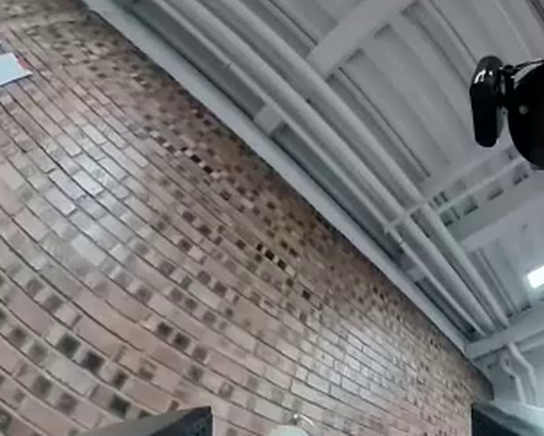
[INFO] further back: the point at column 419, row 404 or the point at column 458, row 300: The point at column 458, row 300
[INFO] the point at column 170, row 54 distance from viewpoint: 1.69m
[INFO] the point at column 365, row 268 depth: 1.65m
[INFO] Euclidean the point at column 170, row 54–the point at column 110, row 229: 1.39m
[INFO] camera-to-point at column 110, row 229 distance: 0.84m
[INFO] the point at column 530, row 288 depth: 1.92m
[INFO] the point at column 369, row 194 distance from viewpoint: 1.73m
